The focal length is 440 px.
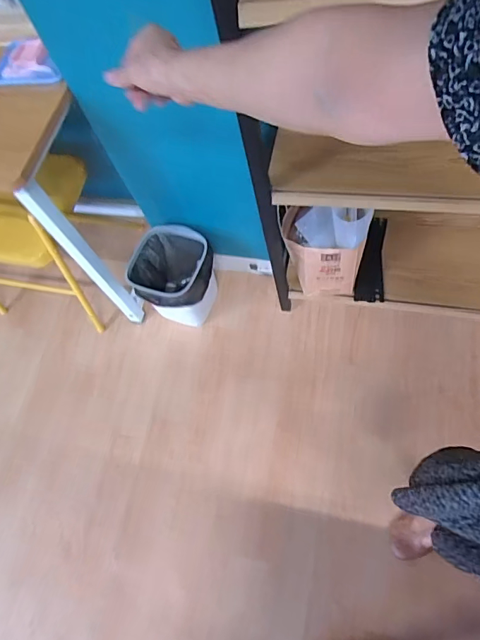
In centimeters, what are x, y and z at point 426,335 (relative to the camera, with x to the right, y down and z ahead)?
(56.4, 4.6, 134.4)

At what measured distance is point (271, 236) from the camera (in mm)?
1263

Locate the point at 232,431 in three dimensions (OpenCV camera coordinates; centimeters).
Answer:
(-2.2, 32.7, 129.6)

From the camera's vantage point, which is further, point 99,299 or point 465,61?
point 99,299

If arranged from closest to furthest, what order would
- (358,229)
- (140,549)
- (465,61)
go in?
(465,61)
(358,229)
(140,549)

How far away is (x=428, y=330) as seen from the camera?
4.391 ft

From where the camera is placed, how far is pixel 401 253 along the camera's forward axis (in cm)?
135.7

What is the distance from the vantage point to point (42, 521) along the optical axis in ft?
4.436

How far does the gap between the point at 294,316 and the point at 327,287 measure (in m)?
0.172

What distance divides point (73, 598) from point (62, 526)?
19.7 centimetres

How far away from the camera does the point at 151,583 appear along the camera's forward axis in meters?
1.210

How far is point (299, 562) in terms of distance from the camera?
3.887ft

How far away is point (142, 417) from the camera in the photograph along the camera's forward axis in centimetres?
144.8

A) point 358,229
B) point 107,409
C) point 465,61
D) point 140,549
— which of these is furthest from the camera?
point 107,409

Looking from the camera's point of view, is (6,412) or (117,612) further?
(6,412)

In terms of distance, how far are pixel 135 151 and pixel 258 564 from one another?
1136 millimetres

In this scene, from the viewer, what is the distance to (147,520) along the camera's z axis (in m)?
1.288

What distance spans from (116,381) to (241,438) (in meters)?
0.497

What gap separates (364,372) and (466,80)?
46.44 inches

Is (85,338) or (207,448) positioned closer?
(207,448)

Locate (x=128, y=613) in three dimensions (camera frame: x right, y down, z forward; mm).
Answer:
(-300, 787, 1190)

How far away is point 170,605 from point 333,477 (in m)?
0.555

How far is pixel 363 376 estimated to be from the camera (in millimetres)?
1335
